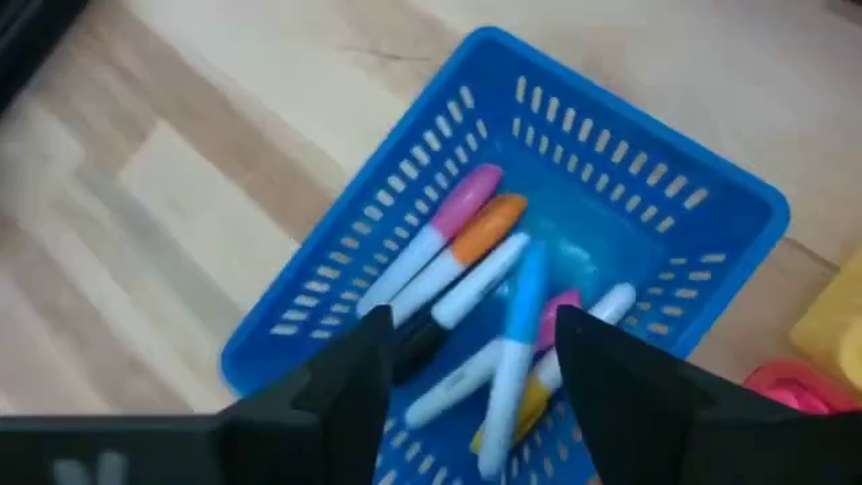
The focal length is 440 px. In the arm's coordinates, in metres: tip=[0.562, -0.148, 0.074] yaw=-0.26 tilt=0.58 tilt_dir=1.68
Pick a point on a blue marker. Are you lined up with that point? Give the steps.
Blue marker: pixel (531, 283)
Going straight down, the gripper lands at: (500, 321)
Offset right in the picture ~ 0.014 m
Offset up in the picture ~ 0.015 m
Picture right, in the arm's axes = (cos(yaw), sin(yaw)) = (cos(-0.26), sin(-0.26)) = (0.966, -0.257)
Picture up, in the arm's axes = (-sin(yaw), cos(yaw)) = (0.257, 0.966)
Move = offset right * picture right + offset up * picture up = 0.014 * (0.966, -0.257) + 0.015 * (0.257, 0.966) = (0.017, 0.011) m
New position = tip + move = (0.562, -0.148) + (0.017, 0.011) = (0.579, -0.137) m
Length of the move = sqrt(0.017**2 + 0.011**2) = 0.02025 m
Lined up (within 0.02 m)? 0.02025 >= 0.02, so no
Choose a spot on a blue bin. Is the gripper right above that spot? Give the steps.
Blue bin: pixel (651, 214)
Going straight down, the gripper lands at: (500, 321)
Offset right in the picture ~ 0.059 m
Offset up in the picture ~ 0.039 m
Picture right, in the arm's axes = (cos(yaw), sin(yaw)) = (cos(-0.26), sin(-0.26)) = (0.966, -0.257)
Picture up, in the arm's axes = (-sin(yaw), cos(yaw)) = (0.257, 0.966)
Move = offset right * picture right + offset up * picture up = 0.059 * (0.966, -0.257) + 0.039 * (0.257, 0.966) = (0.067, 0.023) m
New position = tip + move = (0.562, -0.148) + (0.067, 0.023) = (0.629, -0.125) m
Length of the move = sqrt(0.067**2 + 0.023**2) = 0.071 m
Lined up (within 0.02 m)? 0.071 >= 0.02, so no
